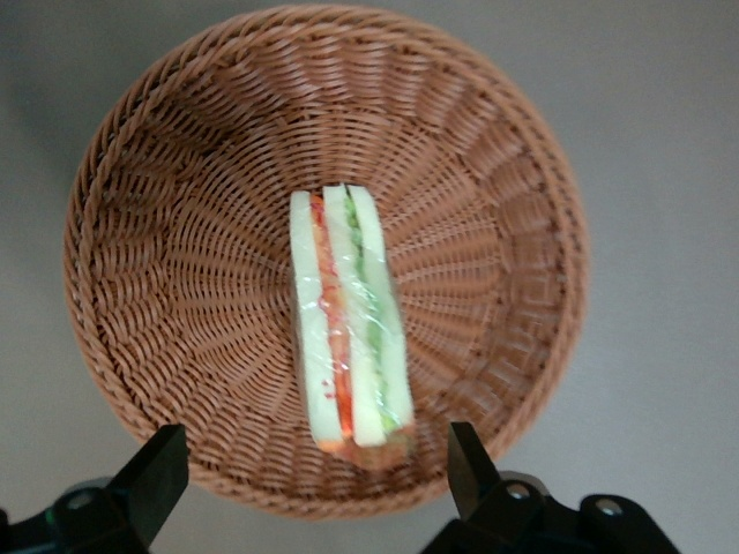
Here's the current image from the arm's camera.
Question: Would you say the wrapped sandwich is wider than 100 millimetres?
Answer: No.

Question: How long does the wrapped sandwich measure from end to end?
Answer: Somewhere around 149 millimetres.

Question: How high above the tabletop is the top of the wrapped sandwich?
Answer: Its top is 121 millimetres up.

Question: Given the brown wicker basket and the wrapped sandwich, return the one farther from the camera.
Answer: That's the brown wicker basket.

